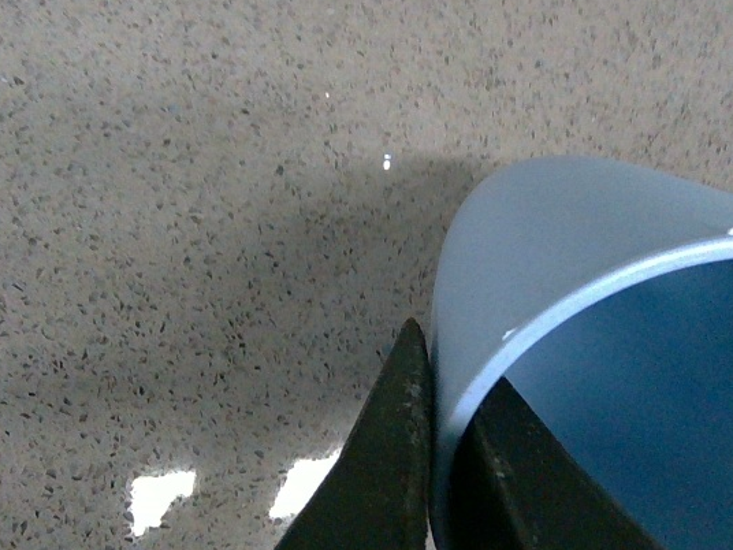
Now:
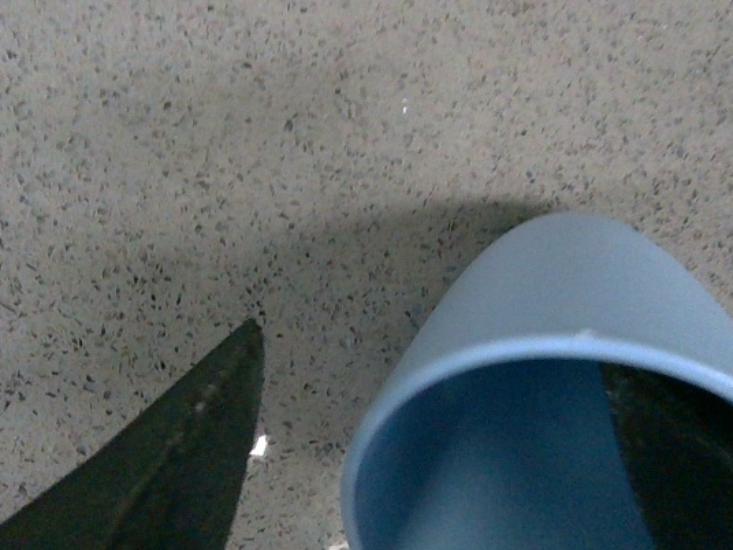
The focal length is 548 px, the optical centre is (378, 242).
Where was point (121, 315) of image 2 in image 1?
[104, 339]
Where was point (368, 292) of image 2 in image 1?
[343, 330]
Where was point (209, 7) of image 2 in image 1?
[214, 55]
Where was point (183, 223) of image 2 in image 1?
[173, 255]
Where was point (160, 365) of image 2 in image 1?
[139, 391]
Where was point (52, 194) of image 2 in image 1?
[46, 218]
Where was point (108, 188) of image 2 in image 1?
[103, 216]
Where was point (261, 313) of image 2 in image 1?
[241, 346]
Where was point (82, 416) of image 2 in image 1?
[56, 438]
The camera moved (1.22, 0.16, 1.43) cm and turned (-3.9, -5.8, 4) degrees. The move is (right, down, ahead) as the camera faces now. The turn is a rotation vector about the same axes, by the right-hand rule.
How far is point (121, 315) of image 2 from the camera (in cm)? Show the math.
Same point in image 1: (104, 339)
Lens distortion: small
Without the rotation = (104, 339) rotated by (3.9, 5.8, -4) degrees = (178, 314)
Disparity in x = 178 - 121 = 57 px
Pixels from centre = 178 - 378 = -200 px
Depth = (focal length * move right - pixels from centre * move ahead) / disparity = (548 * 1.22 - (-200) * 1.43) / 57 = (668.56 - (-286)) / 57 = 954.56 / 57 = 16.7 cm
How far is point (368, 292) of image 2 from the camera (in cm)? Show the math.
Same point in image 1: (343, 330)
Lens distortion: small
Without the rotation = (343, 330) rotated by (3.9, 5.8, -4) degrees = (403, 292)
Disparity in x = 403 - 368 = 35 px
Pixels from centre = 403 - 378 = 25 px
Depth = (focal length * move right - pixels from centre * move ahead) / disparity = (548 * 1.22 - 25 * 1.43) / 35 = (668.56 - 35.75) / 35 = 632.81 / 35 = 18.1 cm
